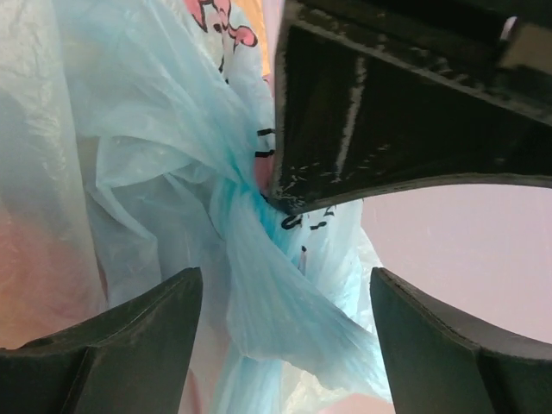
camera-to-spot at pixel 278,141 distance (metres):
0.127
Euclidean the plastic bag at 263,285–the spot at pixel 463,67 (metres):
0.104
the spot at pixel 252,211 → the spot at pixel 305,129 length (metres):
0.048
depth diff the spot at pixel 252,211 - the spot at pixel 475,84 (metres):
0.080
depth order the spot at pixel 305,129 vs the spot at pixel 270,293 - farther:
spot at pixel 270,293
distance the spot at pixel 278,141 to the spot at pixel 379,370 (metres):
0.102
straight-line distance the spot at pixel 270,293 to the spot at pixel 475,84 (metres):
0.103
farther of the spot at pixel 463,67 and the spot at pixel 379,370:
spot at pixel 379,370
